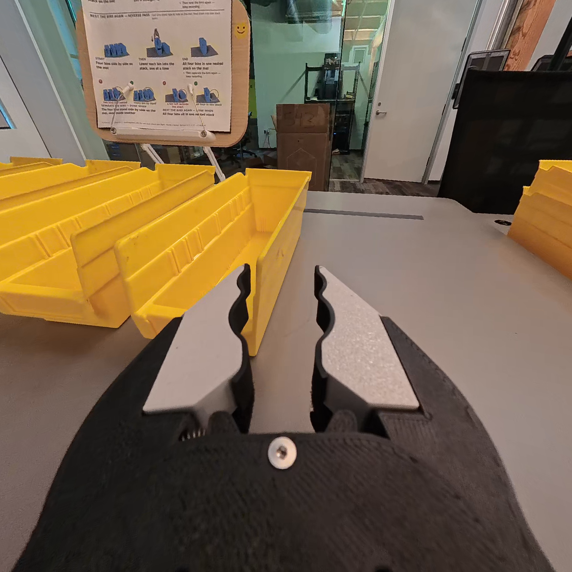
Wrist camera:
farther from camera: the point at (50, 127) or the instruction sheet at (158, 65)? Tell me briefly.
The farther one is the point at (50, 127).

distance from camera to the point at (554, 450)? Roughly is fine. Tell me briefly.
Roughly 0.16 meters.

between the grey table at (402, 278) and the point at (301, 401) which is further from camera
Tell me briefly.
The grey table at (402, 278) sits farther back.

depth of the point at (210, 134)
Roughly is fine. Tell me briefly.
Roughly 0.46 meters from the viewpoint.

Check if the point at (511, 471) is closer to camera than the point at (183, 85). Write 1 for yes and 0 for no.
1

Work out how far the instruction sheet at (158, 65) is from the grey table at (402, 278). Roughly is fine. Tell me briefly.
0.58 meters or so.

Say the depth of the point at (338, 307). Roughly is fine. Tell me briefly.
Estimated at 0.10 meters.

